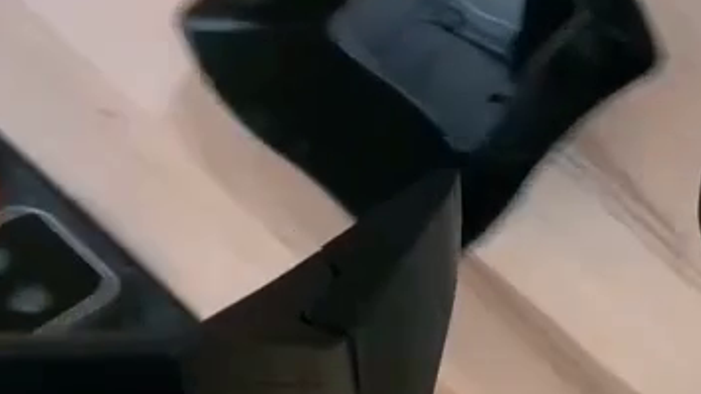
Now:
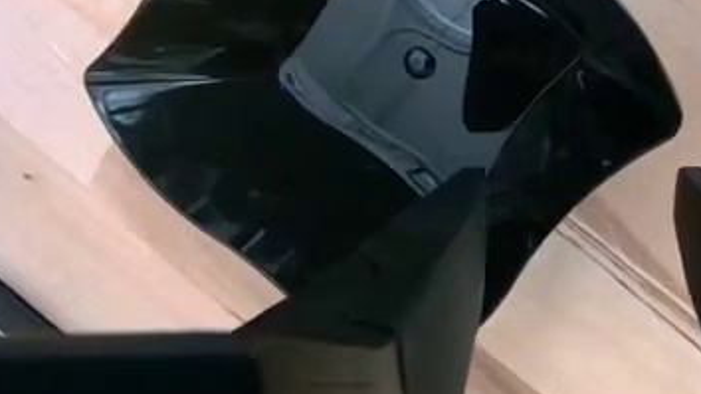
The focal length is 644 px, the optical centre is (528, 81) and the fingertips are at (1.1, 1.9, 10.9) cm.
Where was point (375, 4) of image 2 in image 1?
out of view
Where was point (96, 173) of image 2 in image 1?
[166, 110]
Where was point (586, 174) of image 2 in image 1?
[573, 108]
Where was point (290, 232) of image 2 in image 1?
[336, 151]
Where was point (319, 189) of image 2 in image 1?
[361, 119]
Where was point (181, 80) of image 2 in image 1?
[254, 25]
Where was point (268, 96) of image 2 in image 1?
[319, 43]
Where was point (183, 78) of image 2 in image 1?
[255, 24]
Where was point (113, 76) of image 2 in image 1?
[203, 20]
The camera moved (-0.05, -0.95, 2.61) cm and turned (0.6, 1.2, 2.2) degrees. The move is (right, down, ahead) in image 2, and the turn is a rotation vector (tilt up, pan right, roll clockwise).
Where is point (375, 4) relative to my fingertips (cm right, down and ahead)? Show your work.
Match in image 1: out of view, so can't triangulate
Estimated depth ≈ 13.6 cm
Right of the camera = (x - centre x) × depth / focal length = (375 - 528) × 13.6 / 644 = -3.2 cm
Down from the camera = (y - centre y) × depth / focal length = (4 - 81) × 13.6 / 644 = -1.6 cm
From the fingertips = (right, down, depth) - fingertips = (-3.2, -1.6, 13.6) - (1.1, 1.9, 10.9) = (-4.3, -3.5, 2.7) cm
Between the fingers? no
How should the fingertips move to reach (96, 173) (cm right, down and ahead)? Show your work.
Match in image 1: (166, 110)
Lens distortion: small
Corrected for the turn = (166, 110) rotated by (-0.6, -1.2, -2.2) degrees = (149, 131)
Disparity in x = 149 - 96 = 53 px
Pixels from centre = 149 - 528 = -379 px
Depth = (focal length × move right - pixels from centre × move ahead) / disparity = (644 × (-0.05) - (-379) × 2.61) / 53 = (-32.2 - (-989.19)) / 53 = 956.99 / 53 = 18.1 cm
Right of the camera ≈ -12.3 cm
Down from the camera ≈ 2.6 cm
From the fingertips = (right, down, depth) - fingertips = (-12.3, 2.6, 18.1) - (1.1, 1.9, 10.9) = (-13.4, 0.7, 7.2) cm
Between the fingers? no
